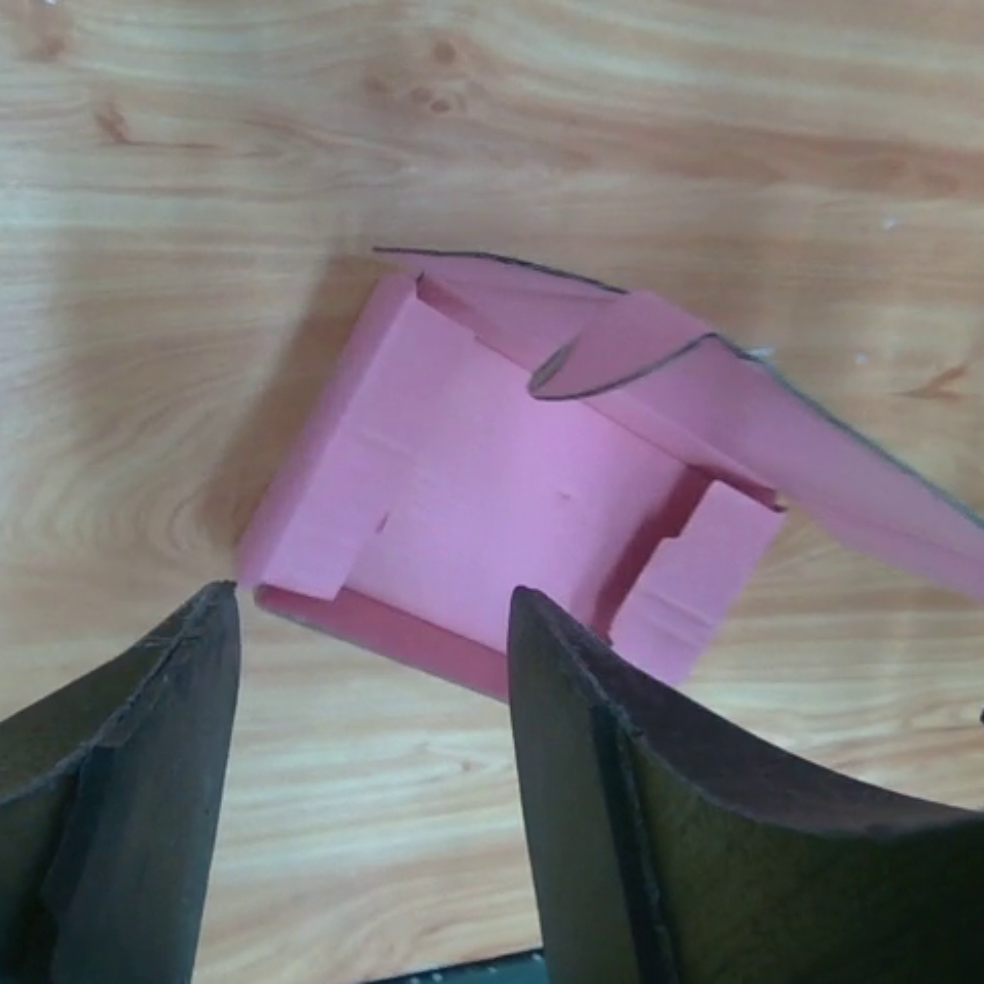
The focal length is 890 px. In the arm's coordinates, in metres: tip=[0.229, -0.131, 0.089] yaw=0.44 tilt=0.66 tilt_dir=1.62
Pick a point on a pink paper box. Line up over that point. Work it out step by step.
Pink paper box: at (554, 445)
Where the gripper would land: (299, 504)
Gap right in the image ~ 0.077 m
Gap up in the image ~ 0.005 m
Image right, in the arm's axes = (cos(yaw), sin(yaw)) = (cos(0.44), sin(0.44)) = (0.905, 0.426)
Image up, in the arm's axes = (-sin(yaw), cos(yaw)) = (-0.426, 0.905)
Move = gap right * image right + gap up * image up = 0.077 * (0.905, 0.426) + 0.005 * (-0.426, 0.905) = (0.068, 0.037) m
Target = tip + move = (0.229, -0.131) + (0.068, 0.037) = (0.297, -0.094) m
Length of the move = sqrt(0.068**2 + 0.037**2) = 0.077 m
Lined up already (within 0.02 m)? 0.077 >= 0.02, so no
